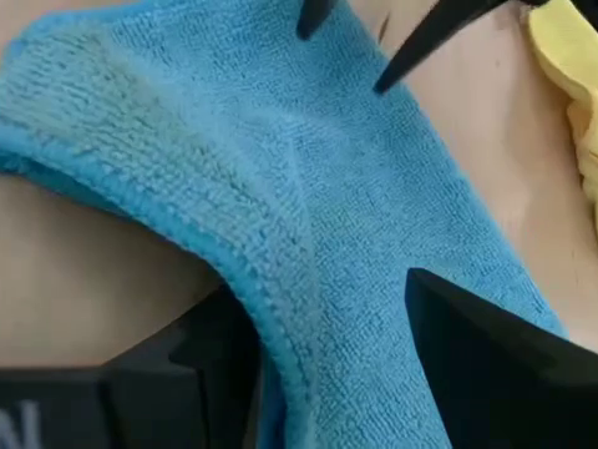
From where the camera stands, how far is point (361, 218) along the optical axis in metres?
0.137

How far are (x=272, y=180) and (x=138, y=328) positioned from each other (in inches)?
2.01

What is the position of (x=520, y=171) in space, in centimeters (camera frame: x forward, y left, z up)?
(23.8, -12.9, 3.1)

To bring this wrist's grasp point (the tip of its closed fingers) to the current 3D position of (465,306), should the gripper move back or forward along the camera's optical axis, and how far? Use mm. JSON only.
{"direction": "back", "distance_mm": 28}

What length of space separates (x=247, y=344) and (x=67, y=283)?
0.042 m

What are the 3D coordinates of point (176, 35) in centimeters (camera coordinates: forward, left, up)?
(11.3, 3.5, 5.3)

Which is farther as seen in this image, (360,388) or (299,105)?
(299,105)

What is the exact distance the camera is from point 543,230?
233mm

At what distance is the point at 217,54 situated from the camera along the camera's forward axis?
0.403ft

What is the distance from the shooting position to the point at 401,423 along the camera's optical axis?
0.393ft

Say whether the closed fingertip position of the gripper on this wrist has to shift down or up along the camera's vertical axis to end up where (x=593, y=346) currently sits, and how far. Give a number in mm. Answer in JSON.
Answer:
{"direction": "down", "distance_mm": 49}

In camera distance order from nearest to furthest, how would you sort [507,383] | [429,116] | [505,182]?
1. [507,383]
2. [429,116]
3. [505,182]

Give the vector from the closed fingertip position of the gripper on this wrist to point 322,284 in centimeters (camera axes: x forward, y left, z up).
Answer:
(0.9, 0.1, 0.1)

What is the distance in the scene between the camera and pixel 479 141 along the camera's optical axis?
0.220 meters

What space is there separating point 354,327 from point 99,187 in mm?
79

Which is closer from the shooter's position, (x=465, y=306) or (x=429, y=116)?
(x=465, y=306)

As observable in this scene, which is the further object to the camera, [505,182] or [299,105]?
[505,182]

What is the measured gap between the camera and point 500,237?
0.173 m

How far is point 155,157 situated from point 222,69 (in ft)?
0.167

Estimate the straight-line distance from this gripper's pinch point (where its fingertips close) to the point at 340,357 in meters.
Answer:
0.020

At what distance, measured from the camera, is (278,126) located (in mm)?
129

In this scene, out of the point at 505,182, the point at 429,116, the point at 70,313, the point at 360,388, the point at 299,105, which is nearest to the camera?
the point at 70,313

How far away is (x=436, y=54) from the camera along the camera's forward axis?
0.730 feet

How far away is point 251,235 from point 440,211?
9.9cm

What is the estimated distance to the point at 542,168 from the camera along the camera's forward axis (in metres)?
0.258

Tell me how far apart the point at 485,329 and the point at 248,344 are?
0.157 feet

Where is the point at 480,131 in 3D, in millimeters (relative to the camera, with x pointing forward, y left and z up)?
(224, -100, 51)
